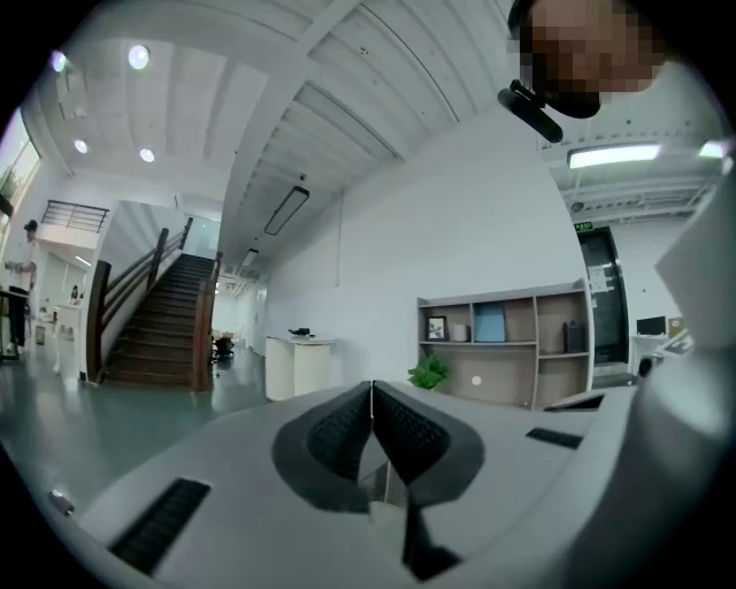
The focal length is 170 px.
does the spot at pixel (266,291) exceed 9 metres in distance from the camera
No.
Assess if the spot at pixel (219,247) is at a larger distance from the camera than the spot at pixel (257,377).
Yes.
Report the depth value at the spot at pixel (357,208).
Along the camera's viewing axis, the spot at pixel (357,208) is 1.74 metres out.
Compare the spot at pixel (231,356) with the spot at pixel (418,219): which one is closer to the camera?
Between the spot at pixel (231,356) and the spot at pixel (418,219), the one that comes first in depth is the spot at pixel (418,219).
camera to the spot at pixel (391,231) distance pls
The spot at pixel (391,231) lies at roughly 1.37 metres from the camera.
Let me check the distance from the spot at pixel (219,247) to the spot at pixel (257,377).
A string stretched from the spot at pixel (219,247) to the spot at pixel (257,377) would measure 2.81 metres.
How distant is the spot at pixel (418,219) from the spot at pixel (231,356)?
The distance separating the spot at pixel (231,356) and the spot at pixel (418,219) is roughly 4.77 metres.
